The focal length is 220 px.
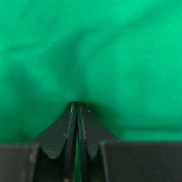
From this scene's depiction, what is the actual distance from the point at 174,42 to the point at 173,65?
1.4 cm

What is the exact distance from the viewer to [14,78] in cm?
14.6

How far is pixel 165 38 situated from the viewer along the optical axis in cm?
13.4

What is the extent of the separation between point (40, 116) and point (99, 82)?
0.047m

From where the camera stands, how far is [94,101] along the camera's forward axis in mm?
146

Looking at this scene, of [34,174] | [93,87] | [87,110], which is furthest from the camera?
[93,87]

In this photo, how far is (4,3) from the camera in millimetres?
138

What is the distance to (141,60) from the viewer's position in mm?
138

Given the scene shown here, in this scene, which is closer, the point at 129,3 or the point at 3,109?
the point at 129,3

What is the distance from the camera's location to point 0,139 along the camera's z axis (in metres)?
0.156

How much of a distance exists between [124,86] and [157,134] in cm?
3.9

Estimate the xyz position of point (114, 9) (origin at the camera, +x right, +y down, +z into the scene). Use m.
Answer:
(0.014, -0.050, 0.133)

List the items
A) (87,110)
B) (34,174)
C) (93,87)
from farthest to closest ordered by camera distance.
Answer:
1. (93,87)
2. (87,110)
3. (34,174)

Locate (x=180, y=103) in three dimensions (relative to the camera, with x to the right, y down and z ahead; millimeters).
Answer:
(55, 7, 141)

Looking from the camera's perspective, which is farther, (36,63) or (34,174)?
(36,63)

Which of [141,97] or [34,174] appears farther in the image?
[141,97]

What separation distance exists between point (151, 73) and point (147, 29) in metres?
0.027

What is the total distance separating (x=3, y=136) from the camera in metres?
0.156

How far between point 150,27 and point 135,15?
0.012 meters

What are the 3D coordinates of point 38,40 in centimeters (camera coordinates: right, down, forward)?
(-3.4, -3.3, 14.0)

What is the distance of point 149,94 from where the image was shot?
142 millimetres

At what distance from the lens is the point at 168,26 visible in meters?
0.133

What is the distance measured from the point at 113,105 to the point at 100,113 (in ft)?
0.033
